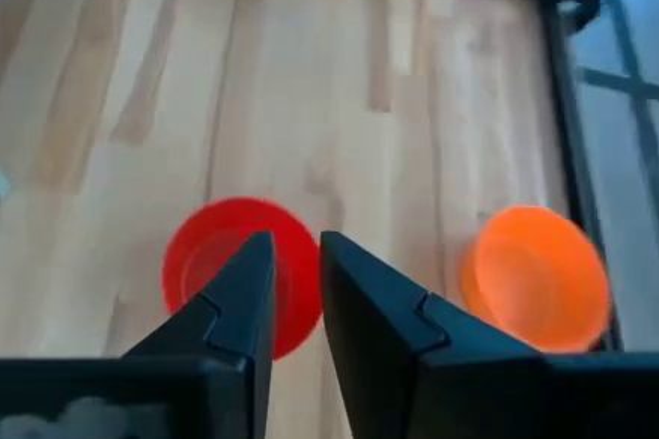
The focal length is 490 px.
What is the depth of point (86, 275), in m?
0.371
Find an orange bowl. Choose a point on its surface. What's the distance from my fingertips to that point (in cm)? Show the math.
Where the fingertips would meet: pixel (308, 259), depth ≈ 10.9 cm
Orange bowl: pixel (536, 289), depth ≈ 43.3 cm
Ahead = object depth - fingertip depth = 43.3 - 10.9 = 32.4 cm
Right of the fingertips ≈ 23.5 cm
Down from the fingertips ≈ 8.3 cm
Straight-line distance = √(ahead² + right² + down²) = √(32.4² + 23.5² + 8.3²) = 40.9 cm
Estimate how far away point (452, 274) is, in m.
0.429
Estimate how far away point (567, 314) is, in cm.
40.7
